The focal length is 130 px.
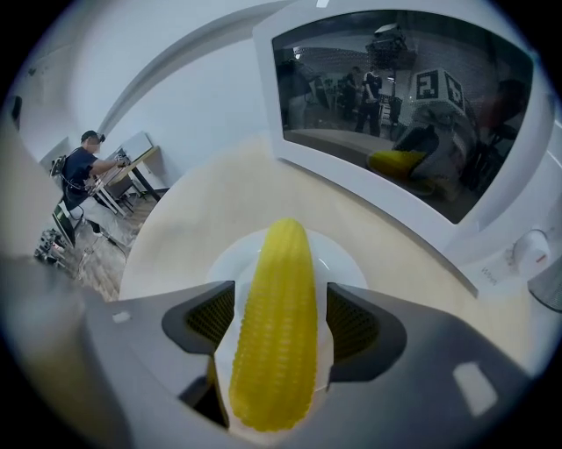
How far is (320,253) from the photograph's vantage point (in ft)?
0.433

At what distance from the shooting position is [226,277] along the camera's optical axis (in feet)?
0.408

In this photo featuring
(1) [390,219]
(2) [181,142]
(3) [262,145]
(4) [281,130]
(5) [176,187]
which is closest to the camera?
(1) [390,219]

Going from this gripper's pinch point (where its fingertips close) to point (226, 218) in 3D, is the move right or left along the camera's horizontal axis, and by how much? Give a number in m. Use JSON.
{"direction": "left", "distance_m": 0.073}

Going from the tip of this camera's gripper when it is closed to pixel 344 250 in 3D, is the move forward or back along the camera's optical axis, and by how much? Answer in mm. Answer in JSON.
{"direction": "forward", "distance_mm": 22}

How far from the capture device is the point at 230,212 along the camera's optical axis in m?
0.196

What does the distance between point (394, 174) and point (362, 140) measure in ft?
0.170

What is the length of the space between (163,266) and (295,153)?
277mm

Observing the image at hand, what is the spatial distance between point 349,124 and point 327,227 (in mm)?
126

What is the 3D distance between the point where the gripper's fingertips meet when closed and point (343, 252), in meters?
0.078

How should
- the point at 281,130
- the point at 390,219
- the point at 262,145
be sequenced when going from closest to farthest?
the point at 390,219
the point at 281,130
the point at 262,145

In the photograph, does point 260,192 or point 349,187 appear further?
point 260,192

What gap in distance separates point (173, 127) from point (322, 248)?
174.3 cm

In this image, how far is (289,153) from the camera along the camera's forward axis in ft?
0.760

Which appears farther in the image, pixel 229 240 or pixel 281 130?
pixel 281 130

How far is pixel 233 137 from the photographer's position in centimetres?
103.6

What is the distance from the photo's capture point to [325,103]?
0.410ft

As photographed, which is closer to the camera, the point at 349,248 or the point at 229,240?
the point at 349,248

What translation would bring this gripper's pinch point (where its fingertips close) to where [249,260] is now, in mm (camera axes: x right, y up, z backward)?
(-26, 11, -29)

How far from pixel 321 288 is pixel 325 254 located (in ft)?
0.117

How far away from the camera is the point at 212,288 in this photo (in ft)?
0.217

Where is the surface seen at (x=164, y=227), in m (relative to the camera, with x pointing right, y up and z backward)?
(-0.207, -0.013, -0.192)

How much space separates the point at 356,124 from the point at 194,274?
0.256m

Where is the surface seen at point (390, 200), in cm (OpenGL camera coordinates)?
(12.9, 2.4, -12.8)

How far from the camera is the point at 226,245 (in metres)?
0.159

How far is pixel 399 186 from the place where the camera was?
111 mm

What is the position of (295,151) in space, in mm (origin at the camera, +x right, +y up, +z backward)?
(27, 122, -216)
